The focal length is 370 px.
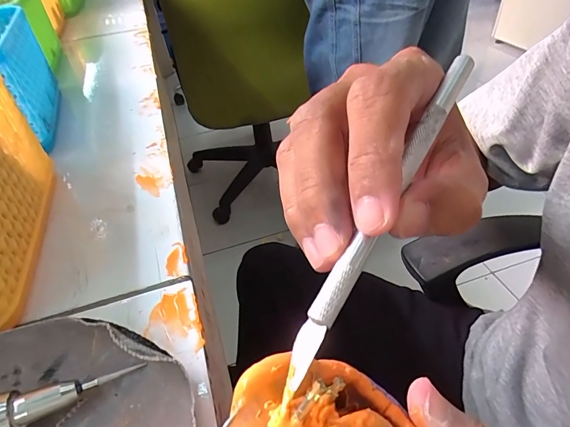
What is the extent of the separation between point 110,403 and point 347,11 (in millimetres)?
716

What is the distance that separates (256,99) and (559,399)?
0.97 m

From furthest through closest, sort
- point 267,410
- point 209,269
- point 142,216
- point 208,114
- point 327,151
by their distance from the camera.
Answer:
point 209,269 > point 208,114 > point 142,216 > point 327,151 > point 267,410

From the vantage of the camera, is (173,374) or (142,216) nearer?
(173,374)

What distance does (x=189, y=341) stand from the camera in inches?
5.35

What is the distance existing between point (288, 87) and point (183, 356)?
1.12 meters

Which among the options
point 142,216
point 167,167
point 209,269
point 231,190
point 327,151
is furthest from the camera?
point 231,190

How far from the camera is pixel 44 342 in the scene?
0.415 ft

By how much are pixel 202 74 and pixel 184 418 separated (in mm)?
853

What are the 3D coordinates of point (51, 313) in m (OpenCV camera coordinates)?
(-0.096, 0.041, 0.151)

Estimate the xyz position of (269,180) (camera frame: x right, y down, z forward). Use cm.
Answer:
(-6.2, -12.9, 141.8)

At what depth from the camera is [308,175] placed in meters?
0.12

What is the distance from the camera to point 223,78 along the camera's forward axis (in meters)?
0.91

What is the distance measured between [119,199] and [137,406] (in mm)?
120

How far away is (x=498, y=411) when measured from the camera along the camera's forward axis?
0.29m

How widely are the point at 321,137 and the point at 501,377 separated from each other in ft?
1.00

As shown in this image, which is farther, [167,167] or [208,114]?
[208,114]

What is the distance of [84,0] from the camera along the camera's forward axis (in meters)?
0.64

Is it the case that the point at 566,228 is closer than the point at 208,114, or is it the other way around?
the point at 566,228

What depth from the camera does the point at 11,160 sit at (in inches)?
6.71

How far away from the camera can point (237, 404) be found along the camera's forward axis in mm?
101

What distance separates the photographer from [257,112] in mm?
1108

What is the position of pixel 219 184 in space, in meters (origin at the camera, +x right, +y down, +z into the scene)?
(-0.274, -0.120, 1.520)
